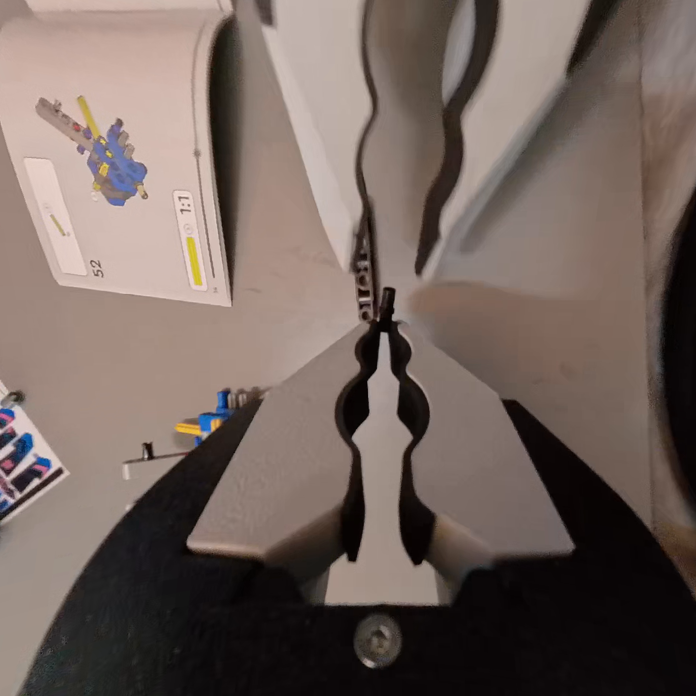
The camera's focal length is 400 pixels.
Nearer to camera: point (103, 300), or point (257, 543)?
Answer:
point (257, 543)
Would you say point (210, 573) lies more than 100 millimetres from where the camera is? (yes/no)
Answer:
no
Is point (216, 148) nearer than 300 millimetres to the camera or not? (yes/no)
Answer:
yes
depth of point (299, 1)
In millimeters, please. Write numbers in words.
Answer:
eighty-seven millimetres
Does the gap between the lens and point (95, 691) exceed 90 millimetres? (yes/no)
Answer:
no
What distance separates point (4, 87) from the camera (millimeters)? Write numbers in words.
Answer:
one hundred ninety-nine millimetres
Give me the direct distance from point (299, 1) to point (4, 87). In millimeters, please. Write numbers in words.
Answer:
one hundred eighty-seven millimetres
